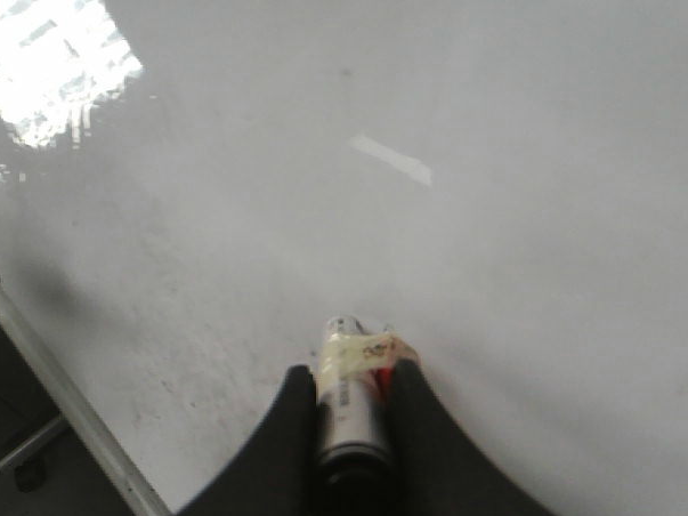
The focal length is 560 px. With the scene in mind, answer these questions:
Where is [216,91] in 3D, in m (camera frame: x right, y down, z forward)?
(-0.063, -0.082, 0.276)

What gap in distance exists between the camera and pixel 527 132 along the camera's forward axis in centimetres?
18.5

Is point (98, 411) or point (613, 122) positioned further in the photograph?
point (98, 411)

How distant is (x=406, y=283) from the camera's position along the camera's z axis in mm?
215

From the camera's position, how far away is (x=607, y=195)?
171 millimetres

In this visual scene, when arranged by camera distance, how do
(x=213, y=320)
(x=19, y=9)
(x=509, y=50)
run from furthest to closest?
(x=19, y=9) → (x=213, y=320) → (x=509, y=50)

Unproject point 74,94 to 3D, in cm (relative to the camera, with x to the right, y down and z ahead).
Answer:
(-17.1, -10.4, 35.8)

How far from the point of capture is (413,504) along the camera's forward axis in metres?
0.069

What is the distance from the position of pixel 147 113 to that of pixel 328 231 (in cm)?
14.4

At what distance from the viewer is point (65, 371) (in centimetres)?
37.4

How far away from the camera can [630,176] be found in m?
0.167

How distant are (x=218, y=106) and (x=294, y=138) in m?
0.055

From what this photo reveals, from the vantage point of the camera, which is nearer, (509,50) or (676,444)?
(676,444)

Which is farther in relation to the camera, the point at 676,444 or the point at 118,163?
the point at 118,163

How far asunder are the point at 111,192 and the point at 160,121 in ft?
0.197

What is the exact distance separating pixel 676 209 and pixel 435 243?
7.7 centimetres

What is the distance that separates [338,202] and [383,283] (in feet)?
0.131

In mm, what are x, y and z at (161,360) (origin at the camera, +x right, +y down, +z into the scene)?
(-100, 56, 308)

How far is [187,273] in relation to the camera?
0.959 feet

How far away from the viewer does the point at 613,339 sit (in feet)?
0.564

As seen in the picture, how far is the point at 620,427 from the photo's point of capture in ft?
0.564

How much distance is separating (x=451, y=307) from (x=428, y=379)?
0.096 feet

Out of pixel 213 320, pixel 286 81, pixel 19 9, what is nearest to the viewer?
pixel 286 81
